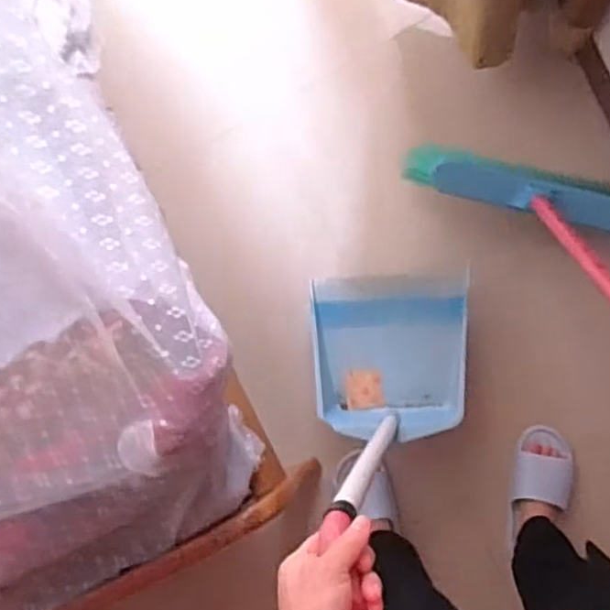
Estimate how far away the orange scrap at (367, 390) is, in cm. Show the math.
Endpoints: (344, 391), (384, 391)
Actual span: about 6.8 cm
Span in pixels = 384 - 344 = 40 px
Focal length: about 700 px
Distance from the camera = focal length * actual span / span in pixels = 700 * 6.8 / 40 = 119.0 cm
